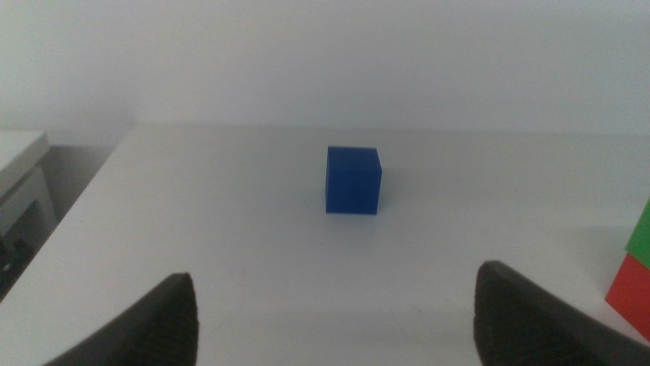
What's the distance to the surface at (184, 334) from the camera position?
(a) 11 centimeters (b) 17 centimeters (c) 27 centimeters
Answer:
a
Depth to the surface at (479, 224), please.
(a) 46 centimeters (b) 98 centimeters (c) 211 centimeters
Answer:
a
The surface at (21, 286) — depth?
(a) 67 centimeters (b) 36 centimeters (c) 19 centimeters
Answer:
b
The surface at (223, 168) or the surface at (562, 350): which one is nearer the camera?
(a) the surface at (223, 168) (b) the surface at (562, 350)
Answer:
b
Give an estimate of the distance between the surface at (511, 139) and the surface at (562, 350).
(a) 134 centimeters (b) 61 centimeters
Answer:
b
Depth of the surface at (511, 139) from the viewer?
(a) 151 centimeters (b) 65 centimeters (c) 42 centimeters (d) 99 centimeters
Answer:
b
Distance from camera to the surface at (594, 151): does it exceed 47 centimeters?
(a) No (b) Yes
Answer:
b
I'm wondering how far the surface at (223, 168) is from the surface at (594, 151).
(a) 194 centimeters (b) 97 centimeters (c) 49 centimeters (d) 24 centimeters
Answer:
c
